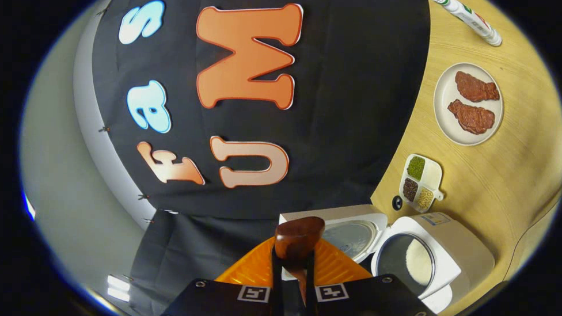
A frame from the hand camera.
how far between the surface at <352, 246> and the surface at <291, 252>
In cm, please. 30.6 cm.
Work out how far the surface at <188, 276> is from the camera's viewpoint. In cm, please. 74.1 cm.
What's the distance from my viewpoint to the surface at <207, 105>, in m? 0.534 m.
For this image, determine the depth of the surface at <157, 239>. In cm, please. 95.3 cm.
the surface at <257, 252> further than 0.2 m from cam No.
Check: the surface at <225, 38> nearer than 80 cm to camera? Yes.
